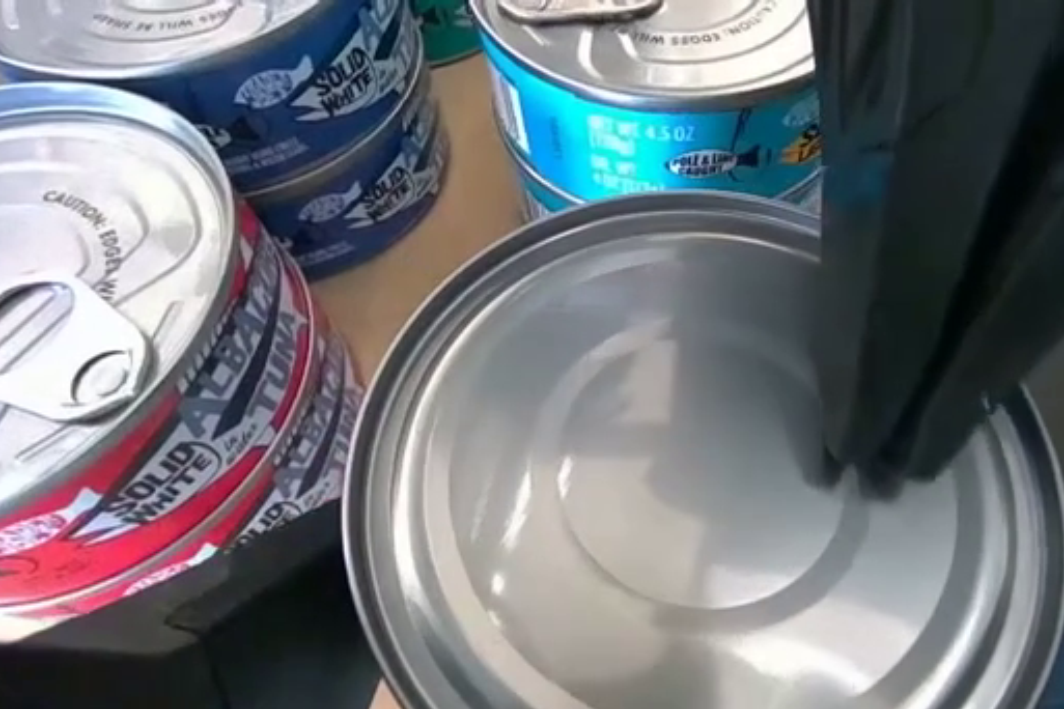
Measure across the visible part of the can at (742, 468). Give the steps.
Physical span ≈ 8.9 cm
Endpoints: (349, 470), (1056, 467)
Span in the image = √((1056 − 349)² + (470 − 467)²) = 707 px
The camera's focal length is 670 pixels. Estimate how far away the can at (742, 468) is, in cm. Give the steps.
Depth = focal length × physical span / span in the image = 670 × 8.9 / 707 = 8.4 cm
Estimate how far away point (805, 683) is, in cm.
8.2
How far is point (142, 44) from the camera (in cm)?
12.8
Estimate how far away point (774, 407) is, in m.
0.094
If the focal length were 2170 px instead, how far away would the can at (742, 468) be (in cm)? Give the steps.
Depth = focal length × physical span / span in the image = 2170 × 8.9 / 707 = 27.3 cm
